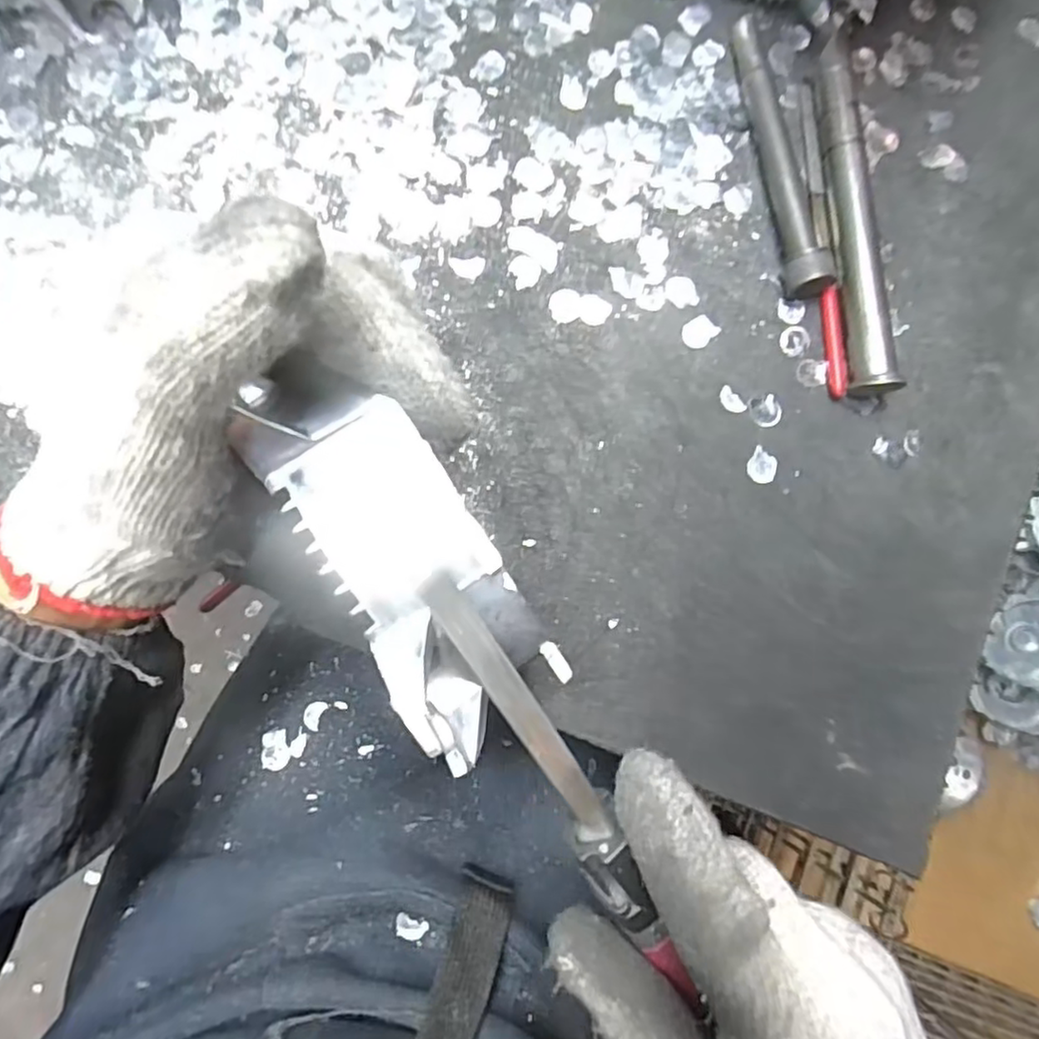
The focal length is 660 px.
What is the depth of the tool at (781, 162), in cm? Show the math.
Opposite edges: (749, 15), (811, 298)
Physical span parallel to the image plane ~ 14.7 cm
Apparent span = sqrt((811 - 749)**2 + (298 - 15)**2) = 290 px
Depth = focal length * physical span / apparent span = 660 * 14.7 / 290 = 33.5 cm
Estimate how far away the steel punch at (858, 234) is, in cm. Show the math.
Opposite edges: (834, 30), (876, 394)
Physical span parallel to the image plane ~ 18.5 cm
Apparent span = sqrt((876 - 834)**2 + (394 - 30)**2) = 366 px
Depth = focal length * physical span / apparent span = 660 * 18.5 / 366 = 33.4 cm
